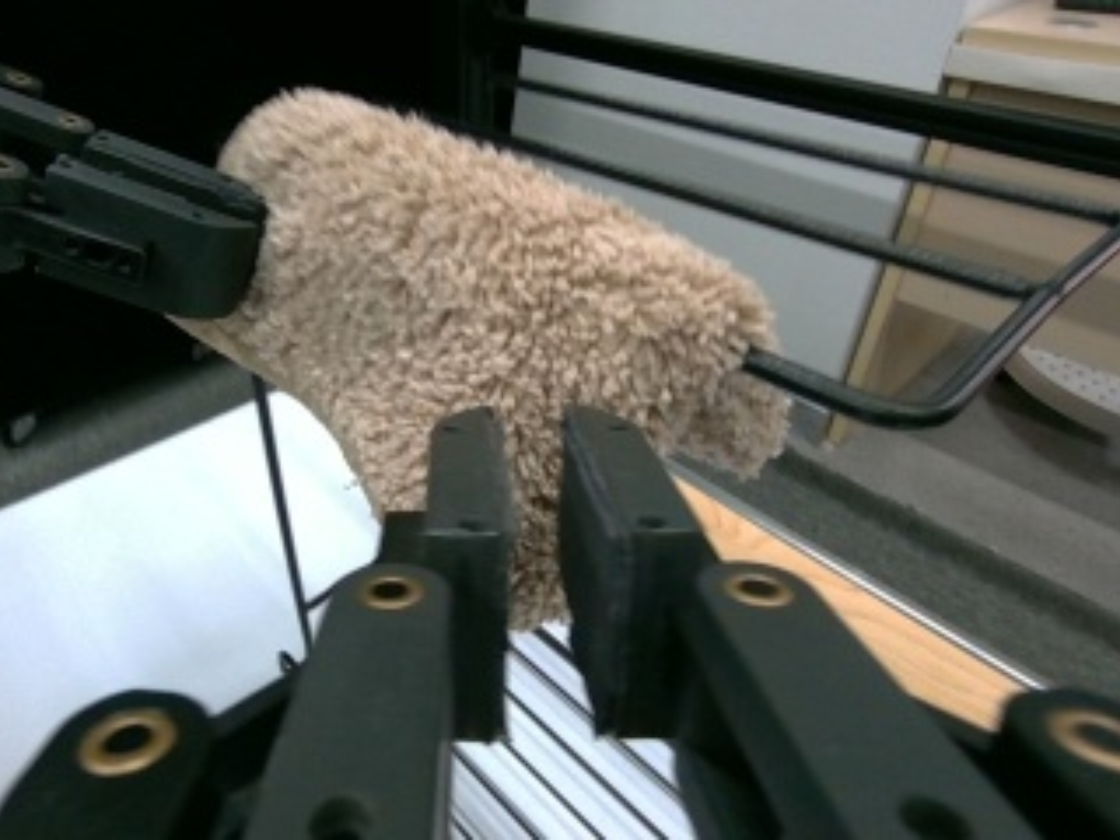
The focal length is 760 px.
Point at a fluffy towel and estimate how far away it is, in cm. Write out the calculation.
Position in the image: (467, 288)
Endpoints: (355, 468), (589, 194)
Size in the image = sqrt((589 - 355)^2 + (468 - 194)^2) = 360 px
Real size: about 7.5 cm
Depth = focal length * real size / size in the image = 760 * 7.5 / 360 = 15.8 cm
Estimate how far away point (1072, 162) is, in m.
0.761
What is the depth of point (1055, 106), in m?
0.987
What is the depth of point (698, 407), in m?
0.145
